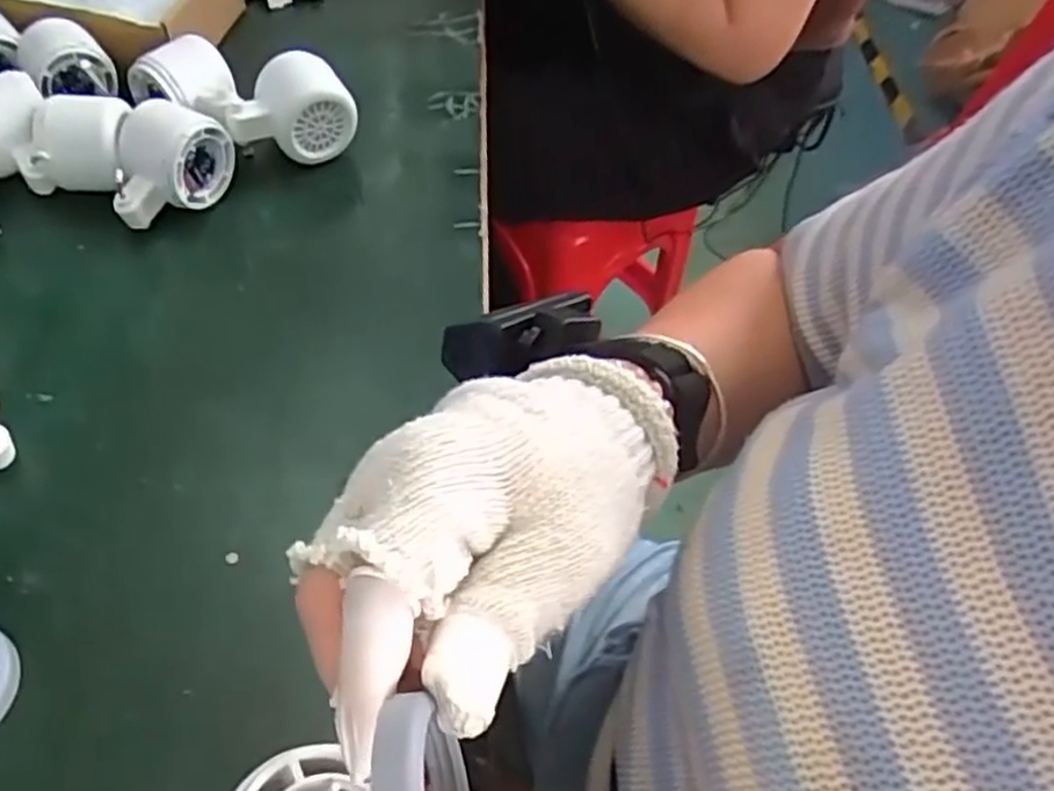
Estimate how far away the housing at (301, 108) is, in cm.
53.5
